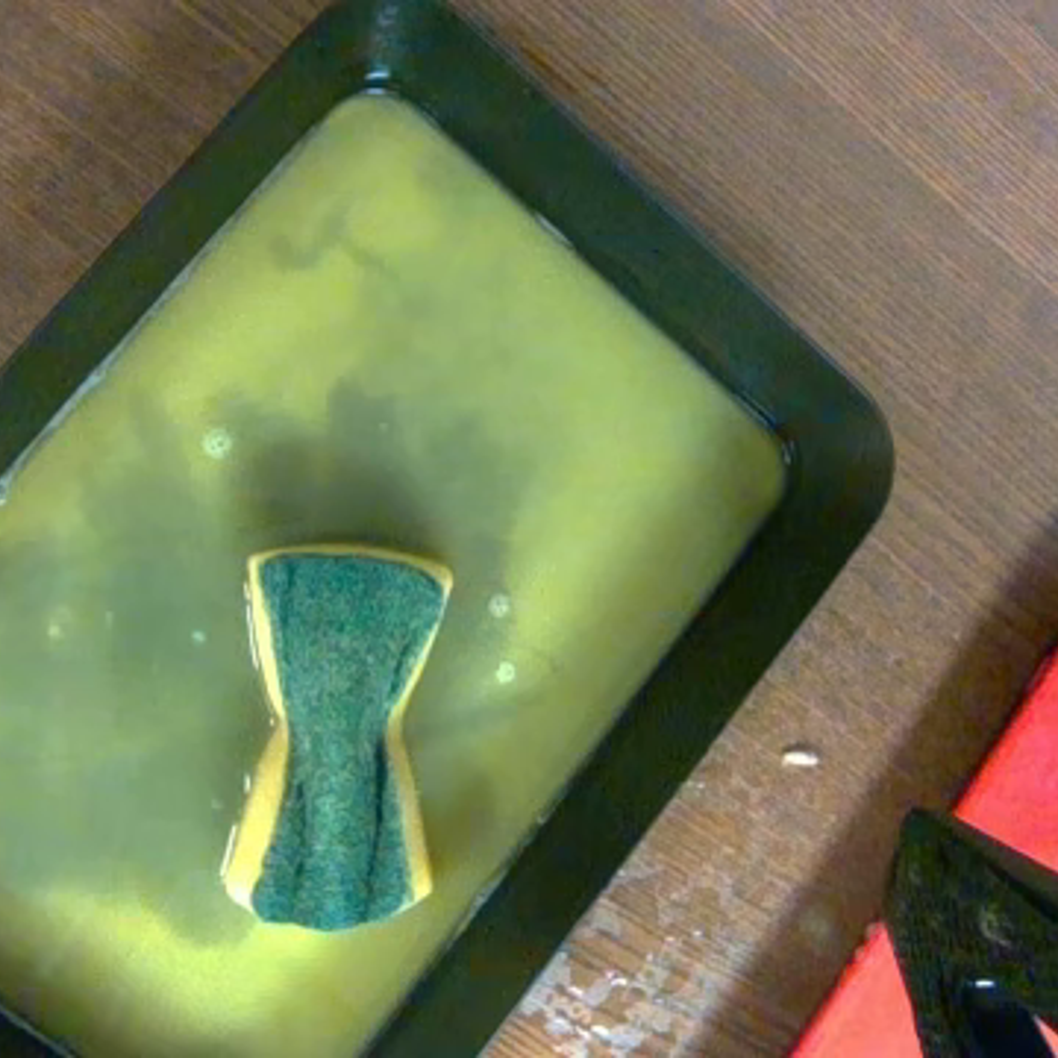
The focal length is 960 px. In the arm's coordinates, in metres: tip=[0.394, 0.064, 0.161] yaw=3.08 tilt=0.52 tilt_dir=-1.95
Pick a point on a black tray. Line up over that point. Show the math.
Black tray: pixel (395, 45)
Going straight down, the gripper lands at: (324, 692)
Gap right in the image ~ 0.018 m
Gap up in the image ~ 0.168 m
Image right, in the arm's axes = (cos(yaw), sin(yaw)) = (cos(3.08), sin(3.08)) = (-0.998, 0.062)
Image up, in the arm's axes = (-sin(yaw), cos(yaw)) = (-0.062, -0.998)
Move = gap right * image right + gap up * image up = 0.018 * (-0.998, 0.062) + 0.168 * (-0.062, -0.998) = (-0.028, -0.167) m
Goal = tip + move = (0.394, 0.064) + (-0.028, -0.167) = (0.366, -0.103) m
Distance to move = sqrt((-0.028)**2 + (-0.167)**2) = 0.169 m
Lined up before the move (within 0.02 m)? 0.169 >= 0.02, so no
